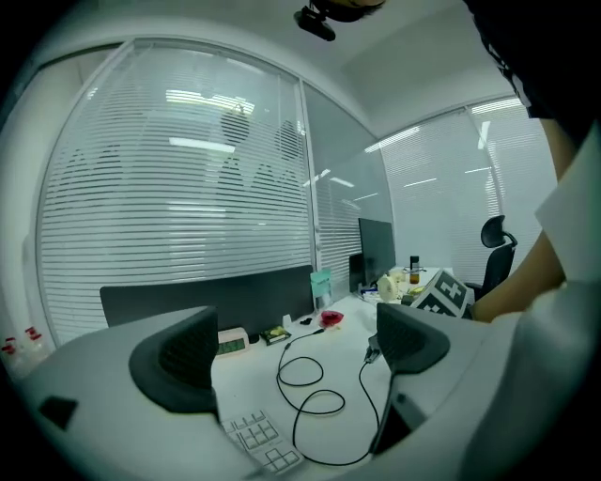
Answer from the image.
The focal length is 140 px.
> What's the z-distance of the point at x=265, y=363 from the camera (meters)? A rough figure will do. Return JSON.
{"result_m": 0.35}
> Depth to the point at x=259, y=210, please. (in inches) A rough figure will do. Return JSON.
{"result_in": 24}
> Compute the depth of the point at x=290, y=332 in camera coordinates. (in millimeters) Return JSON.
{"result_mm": 520}
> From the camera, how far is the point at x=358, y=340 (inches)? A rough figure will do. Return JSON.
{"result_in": 17}
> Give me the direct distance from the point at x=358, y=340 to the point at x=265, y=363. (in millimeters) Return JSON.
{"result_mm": 329}
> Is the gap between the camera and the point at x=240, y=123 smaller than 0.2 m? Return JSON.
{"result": false}
